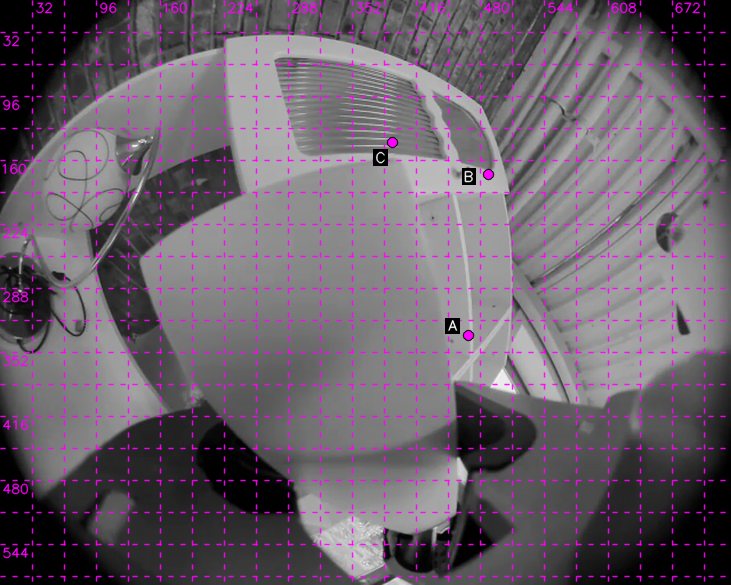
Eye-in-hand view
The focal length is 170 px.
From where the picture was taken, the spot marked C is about 0.176 m away.
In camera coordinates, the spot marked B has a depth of 0.301 m.
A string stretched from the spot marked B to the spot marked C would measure 0.287 m.
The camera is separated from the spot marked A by 0.352 m.
